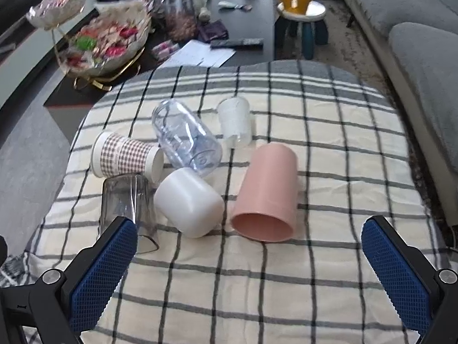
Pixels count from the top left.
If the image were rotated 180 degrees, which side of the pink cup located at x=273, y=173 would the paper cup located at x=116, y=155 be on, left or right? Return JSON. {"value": "right"}
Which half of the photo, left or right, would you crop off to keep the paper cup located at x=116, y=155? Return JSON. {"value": "right"}
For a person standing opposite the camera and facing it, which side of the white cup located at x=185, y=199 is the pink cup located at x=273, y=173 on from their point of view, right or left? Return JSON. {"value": "left"}
